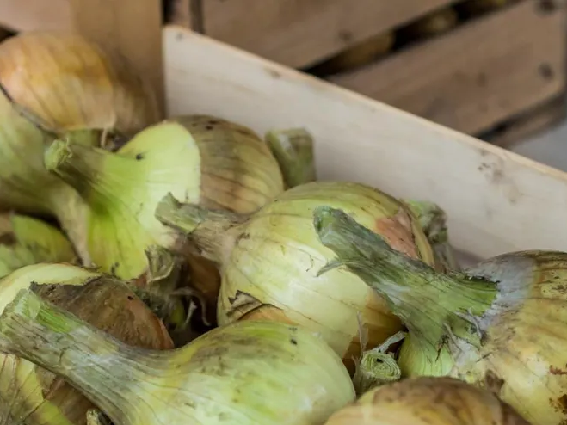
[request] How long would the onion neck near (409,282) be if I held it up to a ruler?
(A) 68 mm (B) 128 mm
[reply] A
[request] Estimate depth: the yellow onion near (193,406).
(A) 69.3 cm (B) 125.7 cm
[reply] A
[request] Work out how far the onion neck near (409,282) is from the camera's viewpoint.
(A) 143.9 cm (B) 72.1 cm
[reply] B
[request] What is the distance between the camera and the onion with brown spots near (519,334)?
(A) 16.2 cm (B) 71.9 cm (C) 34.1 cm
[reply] B
